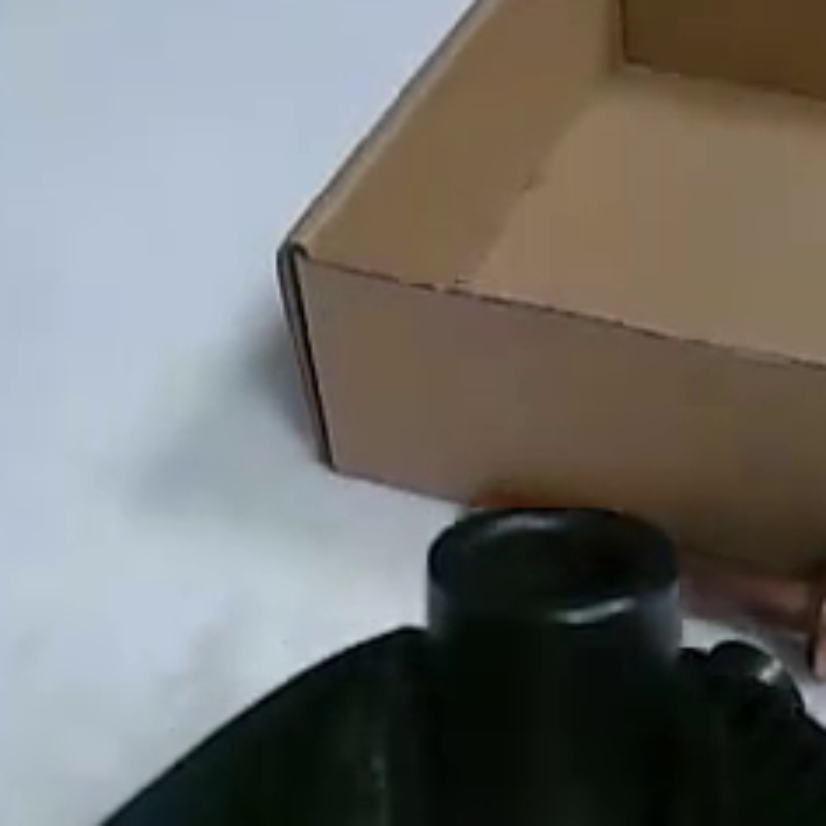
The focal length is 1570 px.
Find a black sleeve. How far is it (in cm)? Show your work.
Position in the image: (551, 820)
Edge pixels: (421, 765), (673, 774)
Size in the image = sqrt((673 - 421)**2 + (774 - 765)**2) = 252 px
Real size ~ 2.1 cm
Distance from the camera = focal length * real size / size in the image = 1570 * 2.1 / 252 = 13.1 cm
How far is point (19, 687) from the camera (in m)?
0.265
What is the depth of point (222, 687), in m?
0.264
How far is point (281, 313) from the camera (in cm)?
33.8
